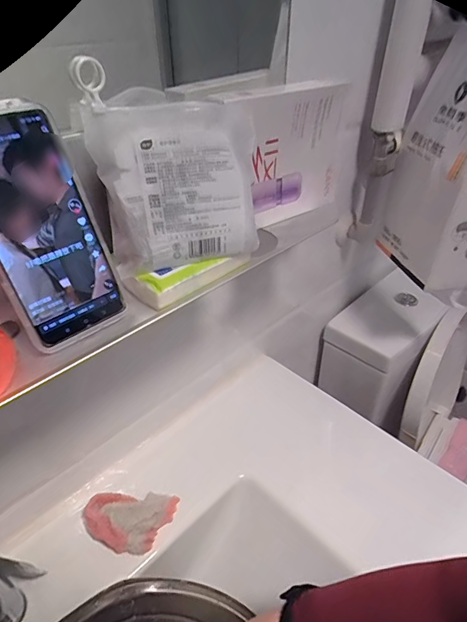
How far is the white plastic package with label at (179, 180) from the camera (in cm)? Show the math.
Edge pixels: (146, 88), (146, 271)
Physical size ≈ 16.0 cm
Size in the image = 271 - 88 = 183 px
Focal length ≈ 410 px
Depth = focal length * physical size / size in the image = 410 * 16.0 / 183 = 35.8 cm
